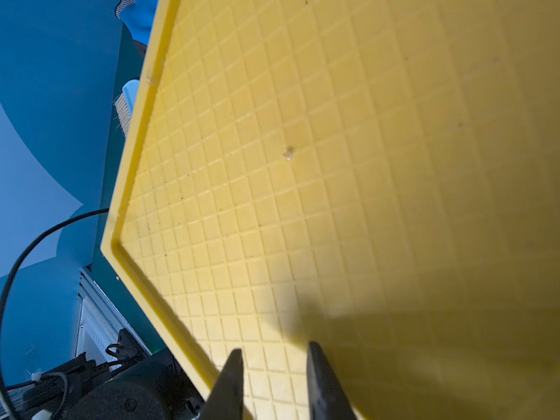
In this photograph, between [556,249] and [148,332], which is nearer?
[556,249]

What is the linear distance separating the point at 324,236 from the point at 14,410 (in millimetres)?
232

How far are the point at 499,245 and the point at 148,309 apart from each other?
0.491ft

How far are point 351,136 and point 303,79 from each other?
0.025 meters

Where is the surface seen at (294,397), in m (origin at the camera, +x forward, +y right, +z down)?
(0.107, 0.005, 0.066)

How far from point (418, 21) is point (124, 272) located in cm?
16.8

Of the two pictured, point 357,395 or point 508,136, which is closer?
point 508,136

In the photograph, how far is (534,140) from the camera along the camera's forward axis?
0.210 ft

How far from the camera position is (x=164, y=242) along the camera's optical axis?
0.142 metres

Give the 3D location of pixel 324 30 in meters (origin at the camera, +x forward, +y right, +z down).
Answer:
(0.089, 0.014, -0.052)

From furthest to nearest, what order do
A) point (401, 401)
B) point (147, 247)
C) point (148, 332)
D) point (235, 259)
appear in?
point (148, 332) → point (147, 247) → point (235, 259) → point (401, 401)

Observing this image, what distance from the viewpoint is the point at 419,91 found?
0.250 feet

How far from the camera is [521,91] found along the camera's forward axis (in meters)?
0.065

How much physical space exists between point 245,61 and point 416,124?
6.5 centimetres

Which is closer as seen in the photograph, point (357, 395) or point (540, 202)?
point (540, 202)

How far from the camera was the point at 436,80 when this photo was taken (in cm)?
7.4

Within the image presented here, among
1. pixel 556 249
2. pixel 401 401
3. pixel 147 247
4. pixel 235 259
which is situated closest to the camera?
pixel 556 249

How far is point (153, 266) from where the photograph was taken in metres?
0.149

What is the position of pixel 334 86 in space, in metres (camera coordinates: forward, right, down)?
(0.089, 0.017, -0.036)

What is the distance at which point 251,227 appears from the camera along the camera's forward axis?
0.110 meters

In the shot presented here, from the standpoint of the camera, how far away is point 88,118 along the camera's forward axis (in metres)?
0.559

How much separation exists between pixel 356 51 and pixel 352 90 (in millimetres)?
10

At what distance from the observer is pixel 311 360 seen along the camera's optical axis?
0.300 ft
